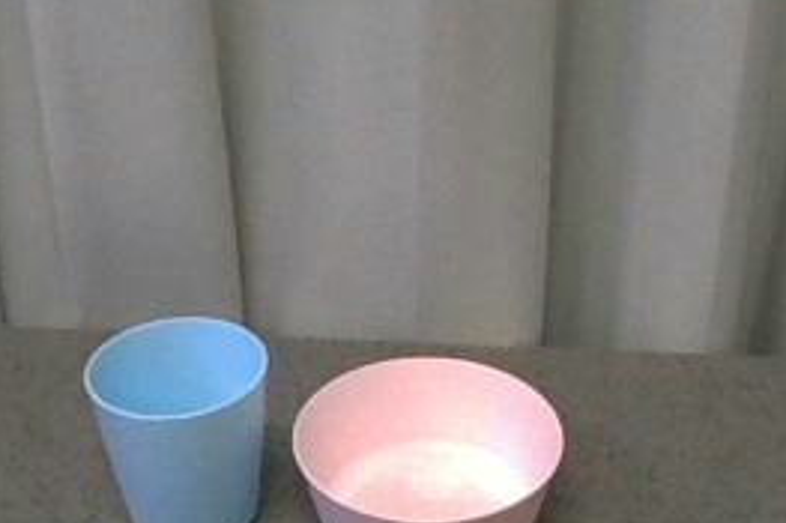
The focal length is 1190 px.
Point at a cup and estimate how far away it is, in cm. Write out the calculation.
Location: (177, 387)
Edges: (103, 434), (261, 434)
Span in pixels = 261 - 103 = 158 px
Actual span ≈ 6.6 cm
Distance = focal length · actual span / span in pixels = 1190 · 6.6 / 158 = 49.7 cm
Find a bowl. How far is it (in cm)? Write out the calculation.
Location: (428, 455)
Edges: (300, 469), (557, 469)
Span in pixels = 557 - 300 = 257 px
Actual span ≈ 11.5 cm
Distance = focal length · actual span / span in pixels = 1190 · 11.5 / 257 = 53.2 cm
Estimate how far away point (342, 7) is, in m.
0.59
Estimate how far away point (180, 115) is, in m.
0.61
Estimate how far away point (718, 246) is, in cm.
64.9
